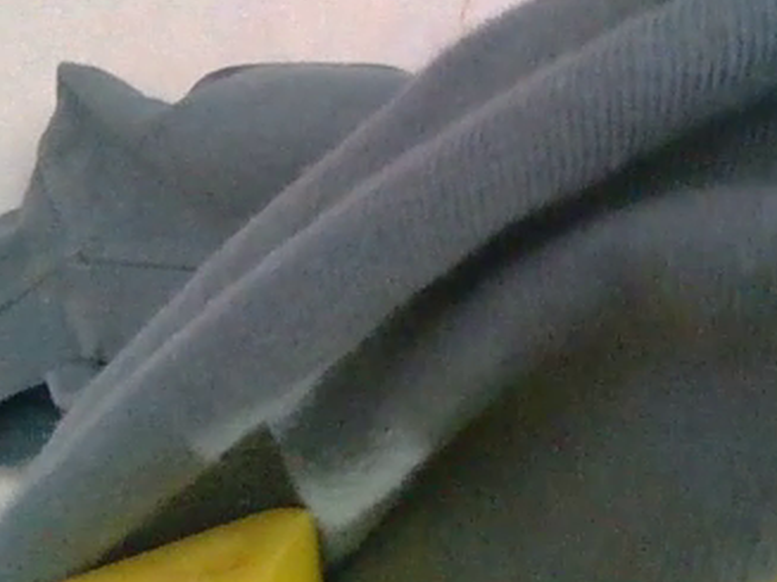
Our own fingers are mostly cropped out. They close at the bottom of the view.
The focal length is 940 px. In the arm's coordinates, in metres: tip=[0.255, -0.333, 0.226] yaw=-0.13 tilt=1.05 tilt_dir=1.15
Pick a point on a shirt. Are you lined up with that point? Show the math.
Shirt: at (91, 233)
Spot straight below the gripper: (487, 555)
Offset right in the picture ≈ -0.043 m
Offset up in the picture ≈ 0.110 m
Picture right, in the arm's axes = (cos(yaw), sin(yaw)) = (cos(-0.13), sin(-0.13)) = (0.992, -0.130)
Picture up, in the arm's axes = (-sin(yaw), cos(yaw)) = (0.130, 0.992)
Move = offset right × picture right + offset up × picture up = -0.043 × (0.992, -0.130) + 0.110 × (0.130, 0.992) = (-0.028, 0.115) m
Target = tip + move = (0.255, -0.333) + (-0.028, 0.115) = (0.227, -0.218) m
Distance to move = √((-0.028)² + 0.115²) = 0.118 m
Lined up (within 0.02 m)? 0.118 ≥ 0.02, so no
